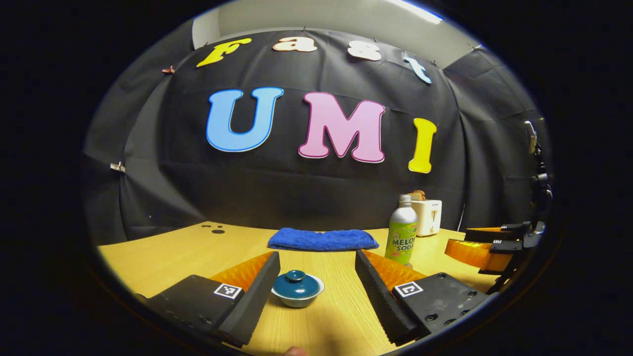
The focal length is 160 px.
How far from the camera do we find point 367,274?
3.87 inches

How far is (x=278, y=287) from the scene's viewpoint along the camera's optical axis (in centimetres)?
16.7

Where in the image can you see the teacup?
(297, 293)

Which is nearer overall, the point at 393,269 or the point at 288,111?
the point at 393,269

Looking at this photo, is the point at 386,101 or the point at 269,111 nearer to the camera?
the point at 269,111

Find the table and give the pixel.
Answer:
(163,254)

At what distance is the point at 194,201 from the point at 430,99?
4.842ft

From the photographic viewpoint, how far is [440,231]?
52.9 centimetres

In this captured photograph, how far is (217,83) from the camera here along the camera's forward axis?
506 millimetres

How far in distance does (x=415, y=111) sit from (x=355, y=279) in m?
0.915

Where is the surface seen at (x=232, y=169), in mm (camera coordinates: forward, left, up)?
(575, 335, 62)

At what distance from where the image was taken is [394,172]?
66.7 centimetres

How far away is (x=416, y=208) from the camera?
0.562m

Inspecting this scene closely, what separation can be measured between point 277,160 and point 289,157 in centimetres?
5.1

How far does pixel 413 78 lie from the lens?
65.8 cm

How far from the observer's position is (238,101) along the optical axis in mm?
539

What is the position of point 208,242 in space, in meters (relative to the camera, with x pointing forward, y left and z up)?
(0.392, 0.343, -0.215)

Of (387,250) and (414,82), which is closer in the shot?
(387,250)

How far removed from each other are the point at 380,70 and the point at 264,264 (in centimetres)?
103.8
